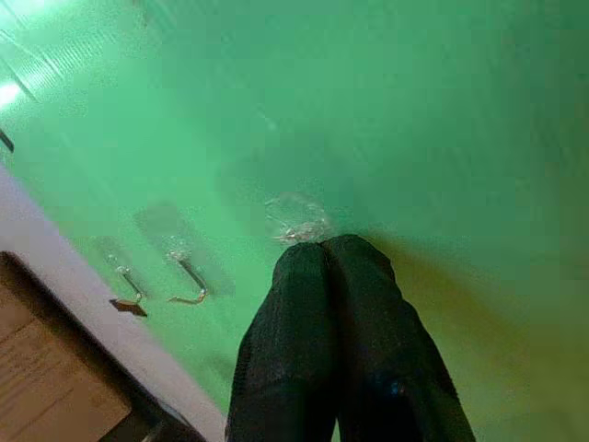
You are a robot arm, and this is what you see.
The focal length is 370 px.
More than 0.05 m between the camera and the surface at (143, 36)? Write 1 for yes and 0 for no. -> 1
Estimate the distance between the camera and the surface at (237, 79). (in m) No need to be exact. Use a full sentence. -> The estimated depth of the surface at (237, 79) from the camera is 0.09 m.
how far the surface at (432, 268) from the surface at (172, 37)
(in m) No need to be exact. Use a full sentence. -> The vector from the surface at (432, 268) to the surface at (172, 37) has a length of 0.09 m.
is the surface at (368, 160) closer than 0.052 m to the camera
Write 1 for yes and 0 for no. -> 0
Estimate depth: the surface at (525, 286). (in m) No need to be exact. Use a full sentence. -> The camera sees the surface at (525, 286) at a depth of 0.08 m.
What's the camera depth reading for the surface at (172, 37) in m? No need to be exact. Use a full sentence. -> Measured from the camera, the surface at (172, 37) is 0.10 m away.
